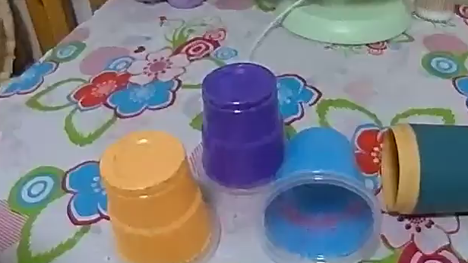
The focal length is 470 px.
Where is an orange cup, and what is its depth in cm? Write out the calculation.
Location: (156, 203)
Edges: (107, 212), (201, 189)
Apparent span = sqrt((201 - 107)**2 + (212 - 189)**2) = 97 px
Actual span ~ 6.0 cm
Depth = focal length * actual span / apparent span = 470 * 6.0 / 97 = 29.1 cm
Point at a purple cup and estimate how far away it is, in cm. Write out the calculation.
Location: (243, 127)
Edges: (240, 62), (245, 189)
Apparent span = sqrt((245 - 240)**2 + (189 - 62)**2) = 127 px
Actual span ~ 9.4 cm
Depth = focal length * actual span / apparent span = 470 * 9.4 / 127 = 34.8 cm
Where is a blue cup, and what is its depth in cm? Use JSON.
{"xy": [319, 203], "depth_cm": 31.4}
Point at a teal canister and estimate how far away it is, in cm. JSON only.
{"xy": [460, 169], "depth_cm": 28.6}
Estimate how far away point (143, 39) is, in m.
0.57
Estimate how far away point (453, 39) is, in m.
0.51
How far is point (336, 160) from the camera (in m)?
0.28
